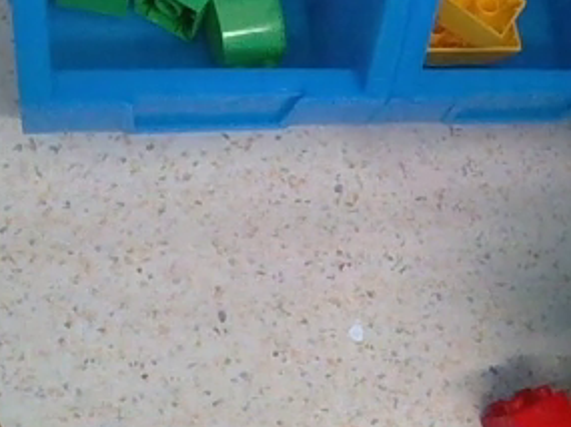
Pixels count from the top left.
Along the camera's viewing axis, point (439, 205) is 40.0cm out.
Measured in 3D, the distance from point (527, 89) to point (311, 269) is 13.6cm.
The depth of point (311, 269) is 37.4cm.
In camera coordinates, point (267, 111) has a depth of 34.8cm.
The camera sees point (527, 89) at a depth of 36.7cm.
The 3D distance between point (421, 159) and point (445, 167) comes to 1.4cm.
